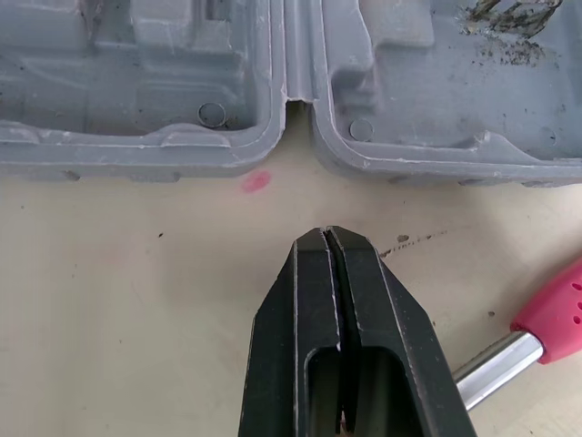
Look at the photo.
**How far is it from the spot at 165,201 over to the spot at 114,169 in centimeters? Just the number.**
1.8

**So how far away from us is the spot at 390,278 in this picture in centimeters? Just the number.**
7.0

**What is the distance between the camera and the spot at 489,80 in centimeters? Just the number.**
12.7

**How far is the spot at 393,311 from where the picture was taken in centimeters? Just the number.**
6.3

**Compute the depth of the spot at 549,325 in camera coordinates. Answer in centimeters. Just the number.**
10.2

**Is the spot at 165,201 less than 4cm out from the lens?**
No.

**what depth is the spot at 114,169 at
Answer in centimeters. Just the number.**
8.3

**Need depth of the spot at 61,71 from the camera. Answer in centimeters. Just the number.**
9.6

